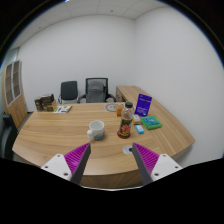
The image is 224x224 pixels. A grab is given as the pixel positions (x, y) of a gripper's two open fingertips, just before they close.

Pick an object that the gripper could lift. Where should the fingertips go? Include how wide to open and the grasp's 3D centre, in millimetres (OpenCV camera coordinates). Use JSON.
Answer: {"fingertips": [[121, 109], [134, 107]], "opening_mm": 87, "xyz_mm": [86, -17, 474]}

